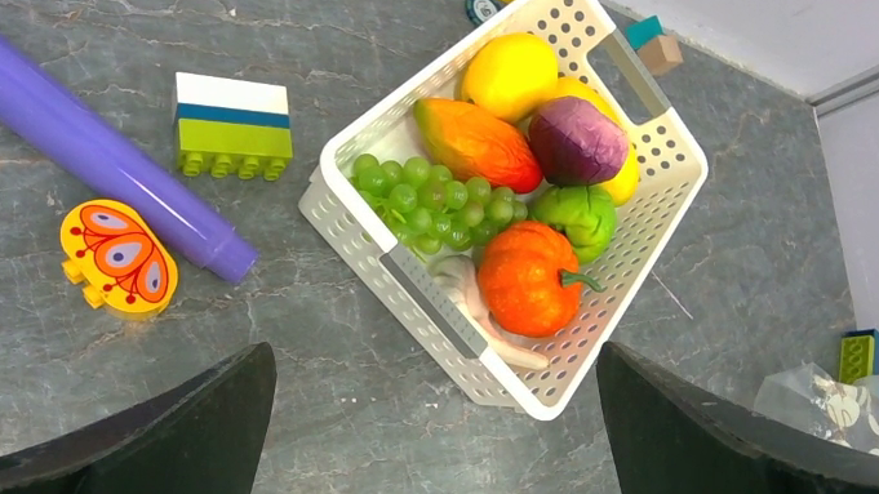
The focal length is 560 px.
Left/right direction to push the yellow fruit seen at <511, 72> to the yellow-orange toy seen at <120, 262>: left.
The answer for where the yellow-orange toy is vertically in the image relative to the yellow fruit seen at <511, 72> is down.
toward the yellow-orange toy, the camera-relative depth direction for the yellow fruit seen at <511, 72>: closer
